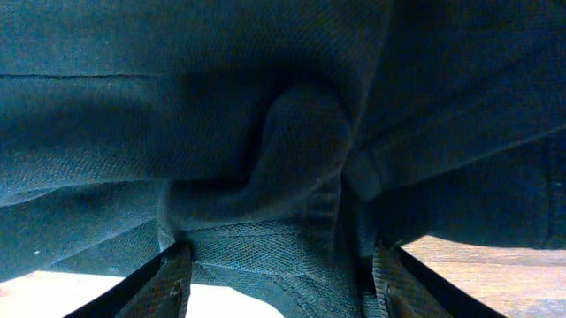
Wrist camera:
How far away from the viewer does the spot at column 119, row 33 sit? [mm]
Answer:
roughly 74 mm
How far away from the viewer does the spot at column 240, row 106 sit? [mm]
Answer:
roughly 77 mm
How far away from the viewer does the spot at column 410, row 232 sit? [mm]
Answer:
roughly 94 mm
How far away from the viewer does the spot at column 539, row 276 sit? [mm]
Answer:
roughly 104 mm
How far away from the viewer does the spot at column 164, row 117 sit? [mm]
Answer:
roughly 79 mm
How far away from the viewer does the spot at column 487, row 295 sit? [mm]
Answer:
roughly 110 mm
